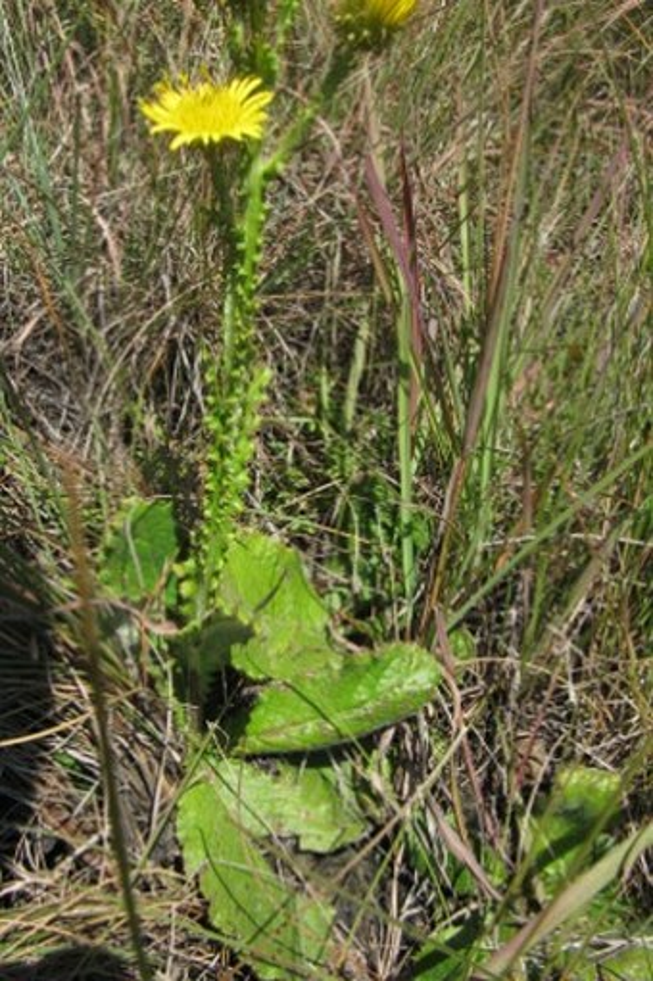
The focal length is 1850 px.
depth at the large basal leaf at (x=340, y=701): 87.0 centimetres
